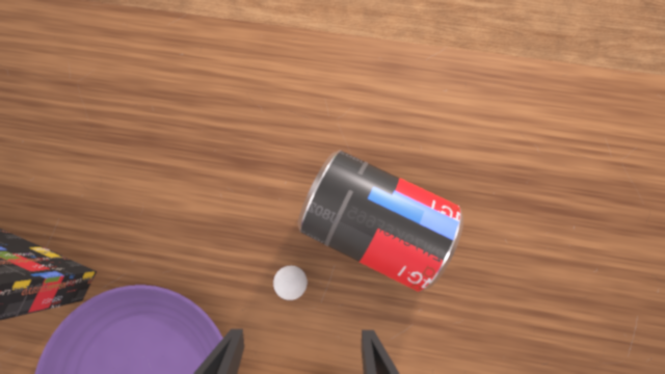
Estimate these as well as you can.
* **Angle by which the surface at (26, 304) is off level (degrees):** 90
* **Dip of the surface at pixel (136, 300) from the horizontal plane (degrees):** 32
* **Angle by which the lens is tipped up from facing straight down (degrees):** 9
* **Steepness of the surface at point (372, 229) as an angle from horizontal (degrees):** 18
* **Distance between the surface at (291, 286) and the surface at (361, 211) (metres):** 0.09
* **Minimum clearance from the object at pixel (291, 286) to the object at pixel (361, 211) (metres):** 0.03
